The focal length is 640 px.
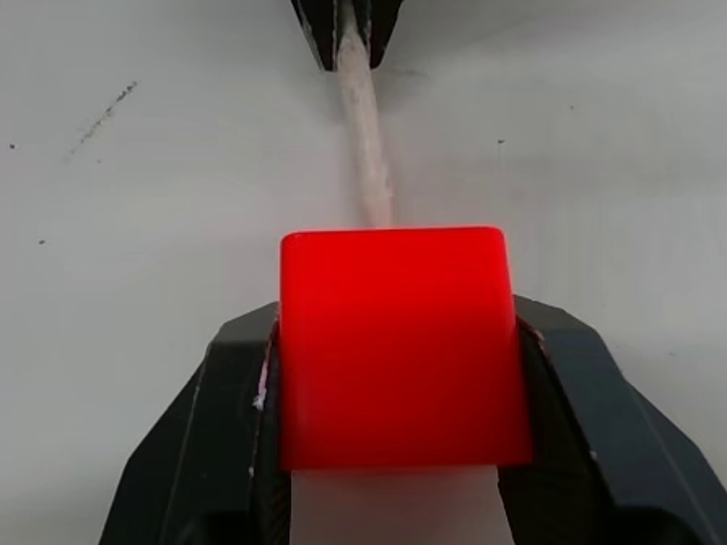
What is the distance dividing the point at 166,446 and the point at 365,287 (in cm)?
3.1

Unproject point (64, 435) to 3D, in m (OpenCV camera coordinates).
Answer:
(-0.045, 0.025, 0.093)

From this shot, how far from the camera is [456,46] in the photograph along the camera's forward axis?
0.382 feet

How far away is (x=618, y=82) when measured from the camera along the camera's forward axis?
11.9cm

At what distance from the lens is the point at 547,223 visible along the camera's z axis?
108mm

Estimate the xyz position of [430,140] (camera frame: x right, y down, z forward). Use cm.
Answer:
(1.1, -2.3, 11.1)

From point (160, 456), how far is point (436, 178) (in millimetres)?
66

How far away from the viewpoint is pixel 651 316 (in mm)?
104

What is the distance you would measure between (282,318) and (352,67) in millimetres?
50

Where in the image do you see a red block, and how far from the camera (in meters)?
(399, 347), 0.077 meters

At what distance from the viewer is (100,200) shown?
0.11m

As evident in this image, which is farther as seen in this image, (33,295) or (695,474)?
(33,295)

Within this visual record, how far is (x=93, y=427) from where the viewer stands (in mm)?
94

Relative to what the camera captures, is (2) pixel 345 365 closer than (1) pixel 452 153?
Yes

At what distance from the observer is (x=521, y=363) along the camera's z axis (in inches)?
3.05

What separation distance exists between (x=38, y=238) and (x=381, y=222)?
58mm

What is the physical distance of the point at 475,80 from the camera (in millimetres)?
115
